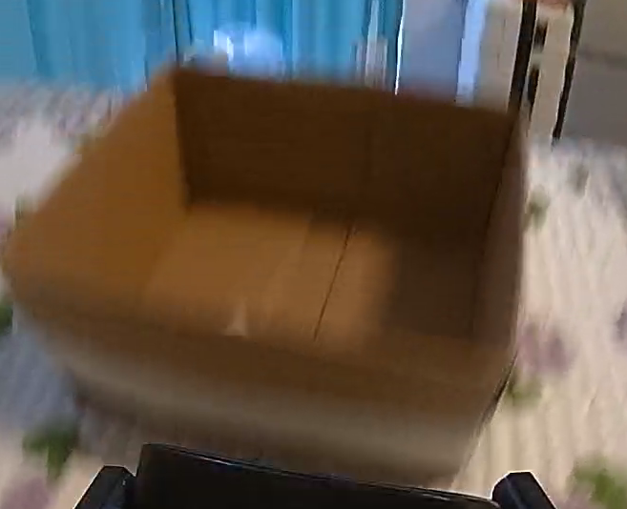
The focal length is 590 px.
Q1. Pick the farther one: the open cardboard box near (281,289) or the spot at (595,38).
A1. The more distant is the spot at (595,38).

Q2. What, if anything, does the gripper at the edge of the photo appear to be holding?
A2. Nothing visible.

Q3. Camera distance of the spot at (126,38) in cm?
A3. About 195.2 cm from the camera.

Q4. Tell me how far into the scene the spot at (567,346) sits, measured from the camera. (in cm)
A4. Its depth is about 32.8 cm.

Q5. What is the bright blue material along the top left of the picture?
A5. It appears to be a blue curtain hanging in the background.

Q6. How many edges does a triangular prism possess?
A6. A triangular prism possesses nine edges.

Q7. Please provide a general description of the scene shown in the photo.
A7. An open, apparently empty brown cardboard box rests on a pale surface with a floral pattern. Bright blue curtains hang in the background, and part of a black gripper is visible at the bottom edge. The image is somewhat blurred.

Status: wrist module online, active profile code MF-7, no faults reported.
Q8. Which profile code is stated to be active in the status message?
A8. The active profile code is MF-7.

